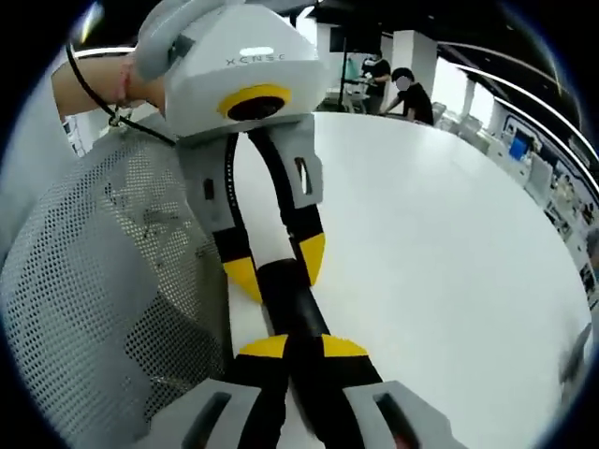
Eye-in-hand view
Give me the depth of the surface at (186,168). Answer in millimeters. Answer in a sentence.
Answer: I'd estimate 95 mm.
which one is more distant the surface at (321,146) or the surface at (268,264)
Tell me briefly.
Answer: the surface at (321,146)
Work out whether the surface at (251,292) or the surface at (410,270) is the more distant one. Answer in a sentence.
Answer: The surface at (410,270) is the more distant one.
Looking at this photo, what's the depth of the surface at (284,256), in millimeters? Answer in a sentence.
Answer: The depth is 187 mm.
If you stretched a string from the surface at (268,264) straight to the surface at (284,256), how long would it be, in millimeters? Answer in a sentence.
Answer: It comes to 26 mm.
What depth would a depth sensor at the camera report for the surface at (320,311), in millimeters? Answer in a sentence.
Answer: It's 151 mm away.
